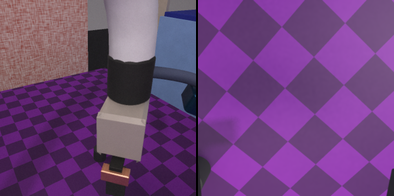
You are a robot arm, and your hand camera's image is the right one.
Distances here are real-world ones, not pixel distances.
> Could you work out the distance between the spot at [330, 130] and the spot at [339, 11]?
About 0.117m
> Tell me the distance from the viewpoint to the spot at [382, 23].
About 0.213m
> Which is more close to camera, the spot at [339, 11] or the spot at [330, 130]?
The spot at [339, 11]
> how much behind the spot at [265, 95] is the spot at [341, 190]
About 0.035m
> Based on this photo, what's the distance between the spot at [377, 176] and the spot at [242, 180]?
About 0.150m
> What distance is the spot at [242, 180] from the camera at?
About 0.249m
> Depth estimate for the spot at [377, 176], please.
About 0.257m
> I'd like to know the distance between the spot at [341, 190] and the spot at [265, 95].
About 0.138m
